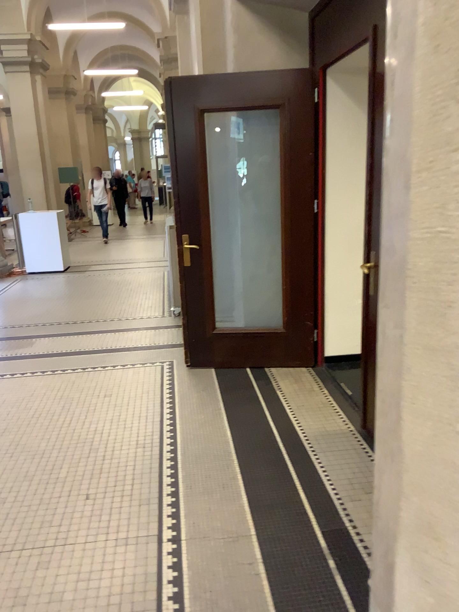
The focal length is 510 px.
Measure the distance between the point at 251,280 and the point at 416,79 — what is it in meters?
3.36

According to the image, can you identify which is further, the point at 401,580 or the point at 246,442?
the point at 246,442

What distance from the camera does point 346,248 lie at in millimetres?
3803

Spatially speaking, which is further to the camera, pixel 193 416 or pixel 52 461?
pixel 193 416

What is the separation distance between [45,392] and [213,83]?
253 centimetres

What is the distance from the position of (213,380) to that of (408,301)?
311 cm

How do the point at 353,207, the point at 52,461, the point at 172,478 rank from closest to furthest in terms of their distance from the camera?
the point at 172,478 → the point at 52,461 → the point at 353,207

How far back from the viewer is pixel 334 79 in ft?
11.3

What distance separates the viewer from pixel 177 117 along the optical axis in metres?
3.59

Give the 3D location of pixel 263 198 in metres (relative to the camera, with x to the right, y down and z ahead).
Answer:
(0.25, -0.81, 3.90)

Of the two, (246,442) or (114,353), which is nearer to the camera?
(246,442)

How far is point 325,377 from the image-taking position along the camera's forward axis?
3875 millimetres

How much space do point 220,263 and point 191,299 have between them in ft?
1.35

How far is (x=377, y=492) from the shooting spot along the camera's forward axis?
1.49 m

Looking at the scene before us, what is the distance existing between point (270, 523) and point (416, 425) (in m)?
1.65

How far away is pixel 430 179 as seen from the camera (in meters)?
0.70

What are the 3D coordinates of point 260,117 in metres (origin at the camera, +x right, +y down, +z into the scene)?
(0.22, -1.39, 3.76)

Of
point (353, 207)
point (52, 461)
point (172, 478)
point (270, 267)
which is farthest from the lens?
point (270, 267)

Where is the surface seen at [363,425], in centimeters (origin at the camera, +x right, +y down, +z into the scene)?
(73, 66, 277)

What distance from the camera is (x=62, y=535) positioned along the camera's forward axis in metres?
2.23

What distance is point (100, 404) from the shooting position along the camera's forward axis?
138 inches

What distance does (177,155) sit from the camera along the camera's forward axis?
366 cm

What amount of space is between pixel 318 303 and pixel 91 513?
2255 mm
